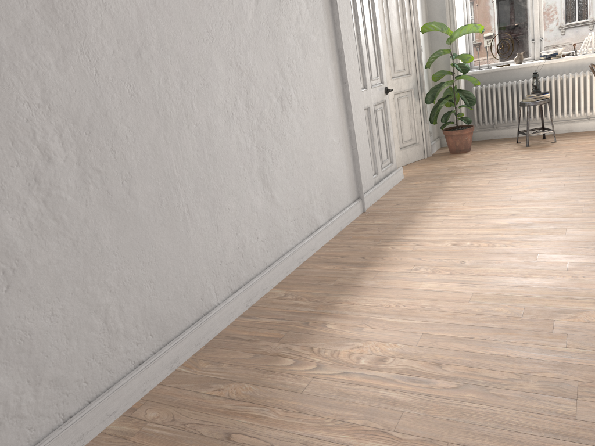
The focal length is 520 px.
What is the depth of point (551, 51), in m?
6.51
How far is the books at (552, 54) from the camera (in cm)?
653.9
